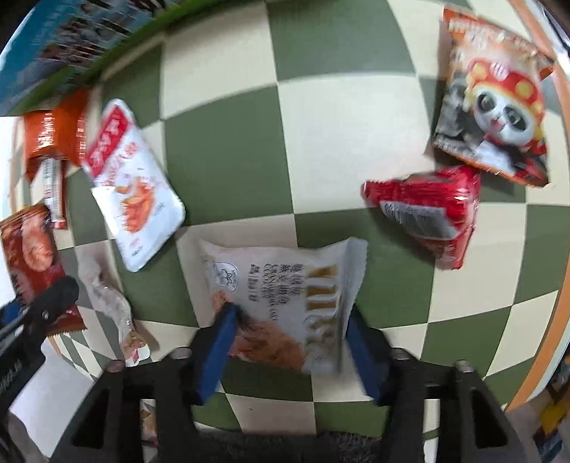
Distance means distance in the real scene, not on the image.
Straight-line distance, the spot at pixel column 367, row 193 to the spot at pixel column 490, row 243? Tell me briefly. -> About 91 mm.
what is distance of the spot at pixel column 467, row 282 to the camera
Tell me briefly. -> Close to 113 mm.
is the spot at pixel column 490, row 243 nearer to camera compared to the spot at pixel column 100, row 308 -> Yes.
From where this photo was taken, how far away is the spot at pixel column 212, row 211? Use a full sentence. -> The camera is 135 mm from the spot at pixel column 212, row 211.
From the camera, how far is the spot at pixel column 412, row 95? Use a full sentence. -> The camera is 98 mm from the spot at pixel column 412, row 95.
